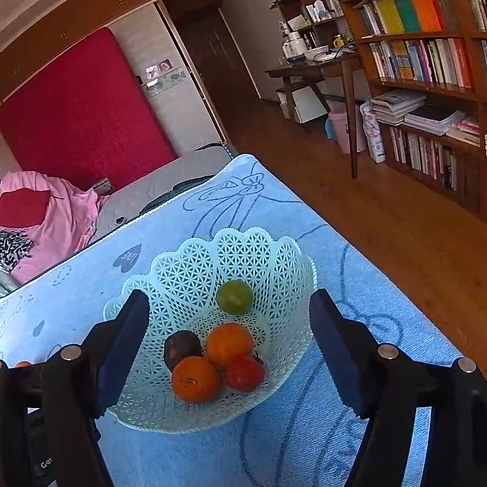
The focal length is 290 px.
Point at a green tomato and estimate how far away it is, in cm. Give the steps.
Location: (234, 295)
Endpoints: (216, 297), (252, 297)
Size in pixels = 252 - 216 = 36 px
Physical size ≈ 3.5 cm
Distance from the camera = focal length * physical size / size in pixels = 290 * 3.5 / 36 = 28.2 cm
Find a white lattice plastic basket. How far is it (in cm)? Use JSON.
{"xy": [181, 285], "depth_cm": 32.0}
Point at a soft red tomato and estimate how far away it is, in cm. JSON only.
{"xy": [244, 374], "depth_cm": 19.2}
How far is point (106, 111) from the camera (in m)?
2.780
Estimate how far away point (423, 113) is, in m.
1.191
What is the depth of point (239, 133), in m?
3.728
